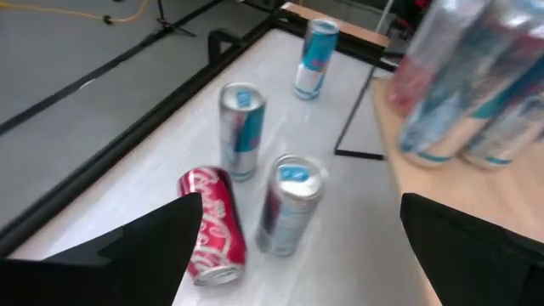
the silver-blue can at 499,49 vertical offset from gripper line, tool frame: 6 centimeters up
range to the silver can at 242,102 from gripper tips: 21 centimeters
the silver-blue can at 499,49 horizontal side vs hand: right
the red can at 216,266 left-right relation to gripper: left
forward end effector travel left to the silver-blue can at 499,49: 9 centimeters
the red can at 216,266 along-axis offset from the gripper tips: 11 centimeters
